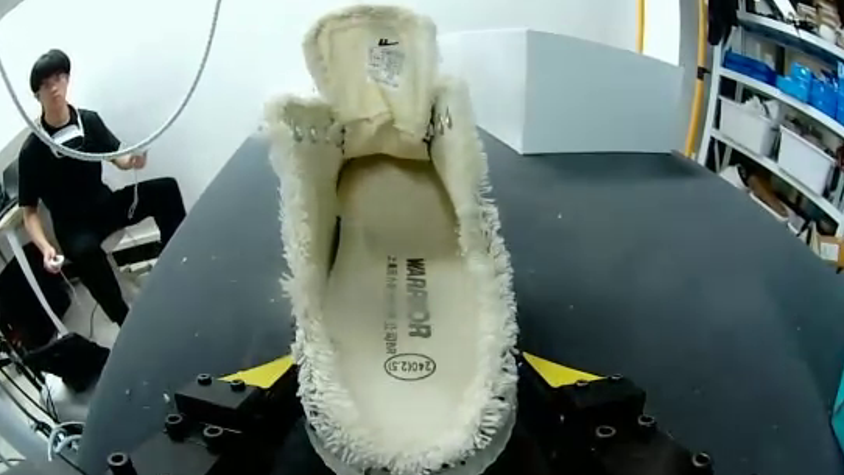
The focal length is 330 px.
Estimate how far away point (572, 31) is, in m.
1.222
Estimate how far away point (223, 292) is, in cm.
17.6
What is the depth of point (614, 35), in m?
1.225
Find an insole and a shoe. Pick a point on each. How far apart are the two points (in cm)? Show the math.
Insole: pixel (402, 310), depth: about 12.5 cm
Shoe: pixel (408, 396), depth: about 9.6 cm
Difference in the image plane: about 2.3 cm
Depth difference = 12.5 - 9.6 = 2.9 cm
Total distance = sqrt(difference in the image plane^2 + depth difference^2) = sqrt(2.3^2 + 2.9^2) = 3.7 cm
